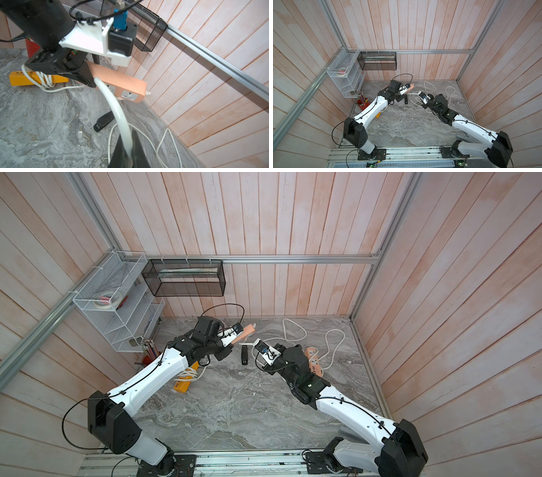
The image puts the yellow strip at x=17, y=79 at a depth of 0.300 meters.
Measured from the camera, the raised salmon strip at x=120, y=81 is 0.178 meters away.
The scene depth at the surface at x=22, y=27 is 0.102 meters.
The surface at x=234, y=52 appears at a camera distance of 0.355 meters.
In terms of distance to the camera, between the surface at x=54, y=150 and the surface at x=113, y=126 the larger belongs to the surface at x=113, y=126.
